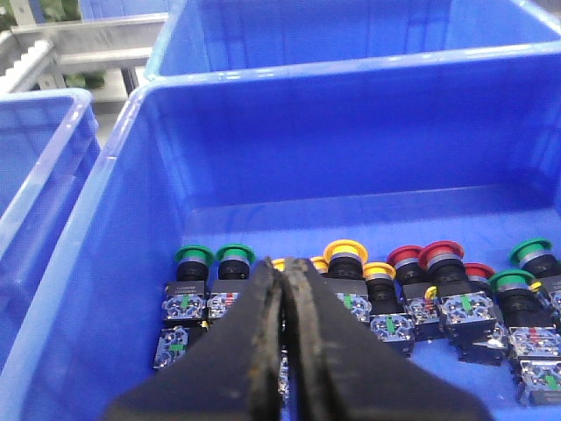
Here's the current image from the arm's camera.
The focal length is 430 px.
claw tip to the blue crate seen at <115, 264> distance:
21.4 cm
